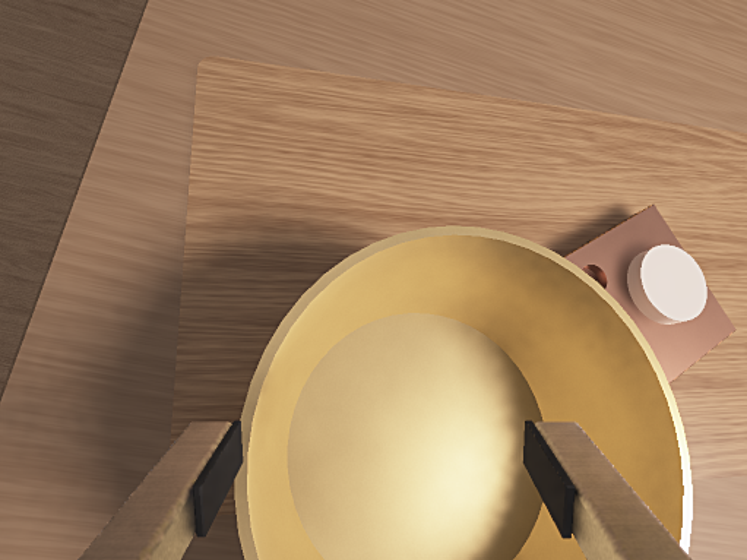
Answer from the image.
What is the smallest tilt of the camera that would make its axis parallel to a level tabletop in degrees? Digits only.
68

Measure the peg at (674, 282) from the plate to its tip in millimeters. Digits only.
11

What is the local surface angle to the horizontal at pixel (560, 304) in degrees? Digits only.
81

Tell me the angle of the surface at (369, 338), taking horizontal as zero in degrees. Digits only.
0

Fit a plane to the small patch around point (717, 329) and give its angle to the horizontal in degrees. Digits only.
0

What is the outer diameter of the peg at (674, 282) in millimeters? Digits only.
47

